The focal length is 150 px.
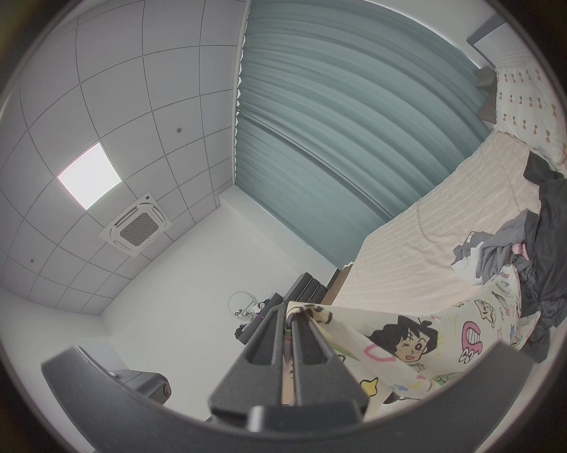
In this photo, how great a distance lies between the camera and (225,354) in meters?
2.12

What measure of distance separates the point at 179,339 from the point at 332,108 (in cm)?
405.5

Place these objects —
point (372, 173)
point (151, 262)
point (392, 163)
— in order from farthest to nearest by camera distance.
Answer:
point (151, 262), point (372, 173), point (392, 163)

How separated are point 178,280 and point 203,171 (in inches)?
81.94

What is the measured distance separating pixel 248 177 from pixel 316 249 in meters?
1.94

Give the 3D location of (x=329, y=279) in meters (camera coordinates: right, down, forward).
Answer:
(0.902, 1.011, 2.788)

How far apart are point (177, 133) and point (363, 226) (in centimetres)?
268.2

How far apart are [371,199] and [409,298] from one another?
1.28m

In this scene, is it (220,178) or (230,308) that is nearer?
(230,308)

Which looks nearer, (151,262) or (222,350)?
(222,350)

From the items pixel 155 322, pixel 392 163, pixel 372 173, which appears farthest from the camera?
pixel 155 322

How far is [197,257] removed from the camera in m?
2.79

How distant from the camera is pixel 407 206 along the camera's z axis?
52.21 inches

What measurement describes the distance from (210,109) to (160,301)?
335.5cm

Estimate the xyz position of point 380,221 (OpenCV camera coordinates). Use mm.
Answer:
(1181, -71, 1651)

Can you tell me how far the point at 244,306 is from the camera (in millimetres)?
2570

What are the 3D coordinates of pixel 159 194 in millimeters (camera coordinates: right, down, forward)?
(-1818, -473, 1842)

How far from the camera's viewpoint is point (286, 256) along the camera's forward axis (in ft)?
9.49

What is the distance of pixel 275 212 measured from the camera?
3.05m

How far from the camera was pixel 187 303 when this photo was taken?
237.3 cm

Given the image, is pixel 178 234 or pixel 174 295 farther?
pixel 178 234

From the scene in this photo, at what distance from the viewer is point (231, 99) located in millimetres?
1730

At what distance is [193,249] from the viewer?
2.84 meters
